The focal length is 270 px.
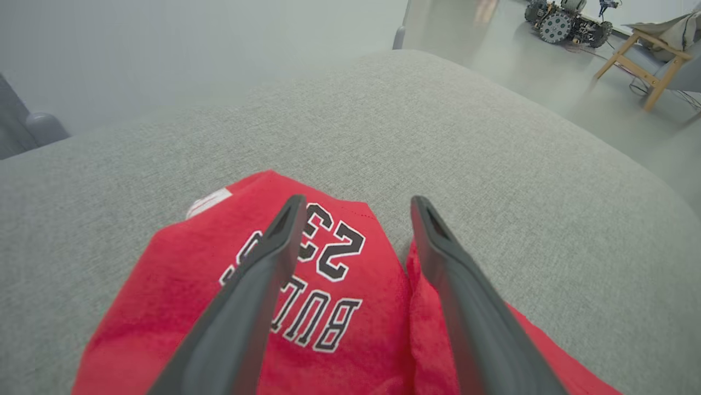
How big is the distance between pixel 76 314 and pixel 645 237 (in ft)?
1.333

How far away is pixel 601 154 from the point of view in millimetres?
308

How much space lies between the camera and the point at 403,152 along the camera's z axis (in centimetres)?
23.4

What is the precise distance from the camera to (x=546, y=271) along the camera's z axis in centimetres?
17.7

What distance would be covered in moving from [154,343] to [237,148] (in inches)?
5.73

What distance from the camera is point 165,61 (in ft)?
1.565

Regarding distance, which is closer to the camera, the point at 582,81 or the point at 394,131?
the point at 394,131

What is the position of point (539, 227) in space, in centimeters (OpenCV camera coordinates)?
(14.5, 3.0, 20.2)

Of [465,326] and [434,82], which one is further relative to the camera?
[434,82]

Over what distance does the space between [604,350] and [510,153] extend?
0.173 metres

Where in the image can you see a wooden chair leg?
(660, 89)

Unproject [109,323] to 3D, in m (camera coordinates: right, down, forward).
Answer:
(-0.088, 0.049, 0.093)

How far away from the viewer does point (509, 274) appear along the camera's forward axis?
17.0 centimetres

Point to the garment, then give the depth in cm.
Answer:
(351, 308), 12.0 cm

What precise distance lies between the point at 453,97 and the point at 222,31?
0.466 m

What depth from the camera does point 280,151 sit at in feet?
0.693

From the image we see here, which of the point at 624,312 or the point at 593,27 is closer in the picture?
the point at 624,312

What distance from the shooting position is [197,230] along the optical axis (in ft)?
0.352

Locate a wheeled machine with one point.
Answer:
(566, 22)

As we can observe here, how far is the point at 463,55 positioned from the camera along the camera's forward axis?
5.788 ft
